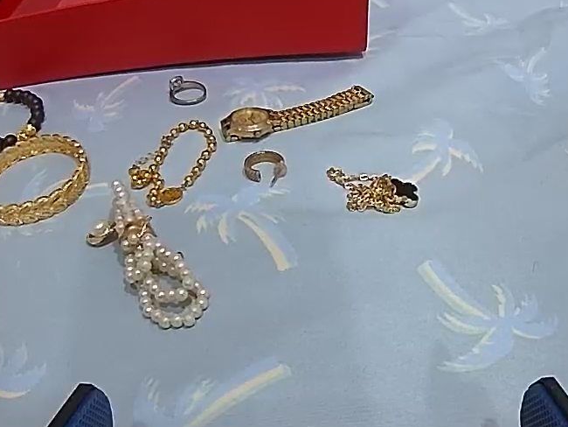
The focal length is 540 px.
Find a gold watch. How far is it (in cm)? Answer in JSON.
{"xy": [294, 115], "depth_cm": 26.0}
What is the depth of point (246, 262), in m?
0.193
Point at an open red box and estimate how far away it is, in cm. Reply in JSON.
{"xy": [176, 28], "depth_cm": 28.1}
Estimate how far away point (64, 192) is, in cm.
21.1
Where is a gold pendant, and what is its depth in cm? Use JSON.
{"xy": [377, 190], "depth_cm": 22.1}
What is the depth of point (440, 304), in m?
0.178
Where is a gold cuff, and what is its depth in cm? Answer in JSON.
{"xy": [36, 181], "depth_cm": 22.7}
